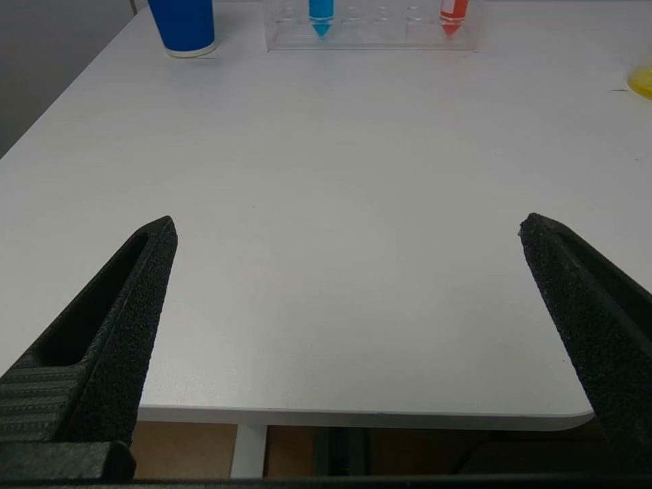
distance from camera to pixel (357, 189)? Around 36.2 cm
how much farther is pixel (403, 147) compared to pixel (462, 307) Around 11.3 cm
Pixel (367, 210): less than 60 cm from camera? Yes or no? Yes
